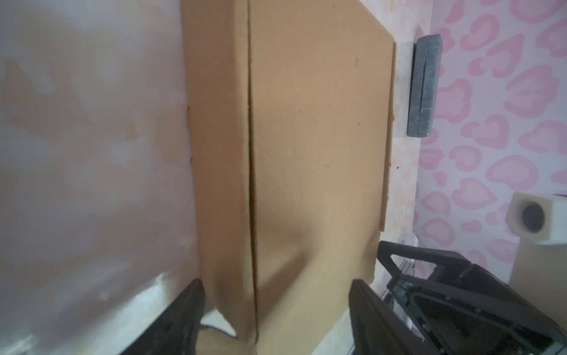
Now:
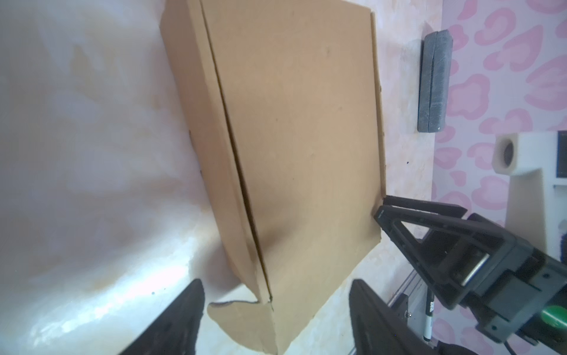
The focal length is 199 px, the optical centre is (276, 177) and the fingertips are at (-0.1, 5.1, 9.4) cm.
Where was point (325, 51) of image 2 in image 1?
[354, 60]
